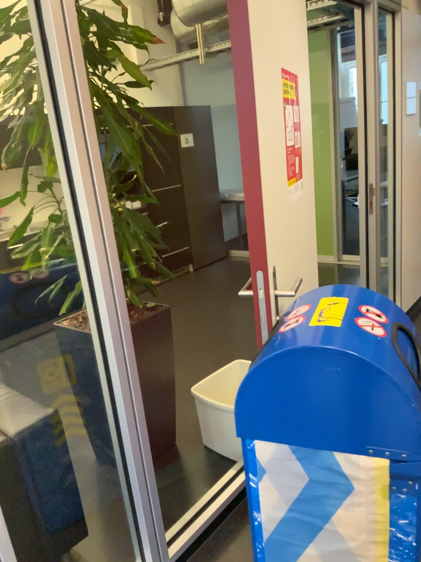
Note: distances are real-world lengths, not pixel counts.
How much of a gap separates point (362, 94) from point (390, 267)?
1259 millimetres

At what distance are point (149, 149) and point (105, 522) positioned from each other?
1.55 metres

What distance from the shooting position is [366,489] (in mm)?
941

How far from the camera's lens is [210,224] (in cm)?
204

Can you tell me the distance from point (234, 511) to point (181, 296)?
36.5 inches

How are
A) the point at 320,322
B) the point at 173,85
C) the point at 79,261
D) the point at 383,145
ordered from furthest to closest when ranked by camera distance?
1. the point at 383,145
2. the point at 173,85
3. the point at 79,261
4. the point at 320,322

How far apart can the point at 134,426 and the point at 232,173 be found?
1134mm

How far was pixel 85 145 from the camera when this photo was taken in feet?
4.02

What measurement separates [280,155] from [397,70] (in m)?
2.13

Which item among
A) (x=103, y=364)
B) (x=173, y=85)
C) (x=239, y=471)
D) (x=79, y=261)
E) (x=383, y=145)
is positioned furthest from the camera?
(x=383, y=145)

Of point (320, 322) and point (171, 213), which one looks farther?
point (171, 213)

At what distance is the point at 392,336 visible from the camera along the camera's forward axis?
1021mm

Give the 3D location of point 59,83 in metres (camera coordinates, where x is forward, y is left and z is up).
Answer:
(1.22, 0.39, 0.50)

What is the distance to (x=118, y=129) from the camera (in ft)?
6.18

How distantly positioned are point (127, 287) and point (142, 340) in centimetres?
29

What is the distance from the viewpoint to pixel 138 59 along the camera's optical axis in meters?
1.85

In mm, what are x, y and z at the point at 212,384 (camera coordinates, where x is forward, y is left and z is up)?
(2387, -16, -556)

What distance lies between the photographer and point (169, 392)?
2223mm

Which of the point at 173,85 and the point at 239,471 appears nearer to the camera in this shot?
the point at 173,85

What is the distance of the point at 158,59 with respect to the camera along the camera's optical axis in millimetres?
1828

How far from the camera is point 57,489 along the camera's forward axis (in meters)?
1.66

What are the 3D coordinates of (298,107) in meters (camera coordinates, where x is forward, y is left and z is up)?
(1.56, -0.29, 0.55)

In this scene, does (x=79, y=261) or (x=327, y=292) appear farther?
(x=79, y=261)
